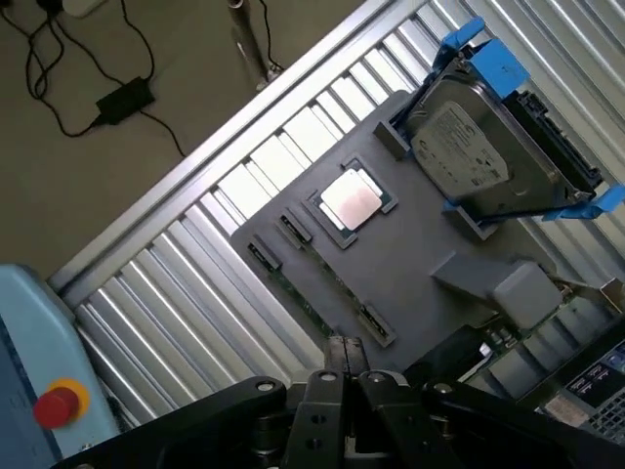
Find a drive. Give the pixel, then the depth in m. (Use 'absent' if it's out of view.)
(x=479, y=157), 0.241 m
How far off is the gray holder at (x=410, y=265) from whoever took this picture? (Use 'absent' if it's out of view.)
The gray holder at (x=410, y=265) sits about 0.342 m away.
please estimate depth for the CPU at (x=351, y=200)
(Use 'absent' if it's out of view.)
The CPU at (x=351, y=200) sits about 0.329 m away.
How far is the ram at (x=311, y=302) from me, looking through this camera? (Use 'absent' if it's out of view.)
Close to 0.346 m.
